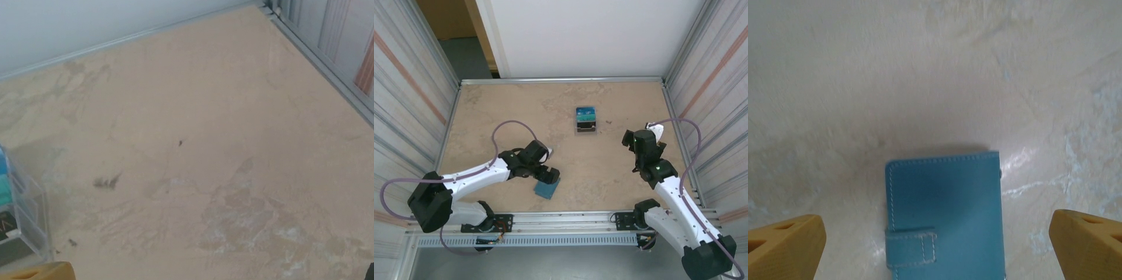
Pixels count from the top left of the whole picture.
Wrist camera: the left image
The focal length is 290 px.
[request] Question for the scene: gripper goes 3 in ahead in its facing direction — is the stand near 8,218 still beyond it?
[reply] Yes.
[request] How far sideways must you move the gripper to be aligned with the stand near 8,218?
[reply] 198 mm to the left.
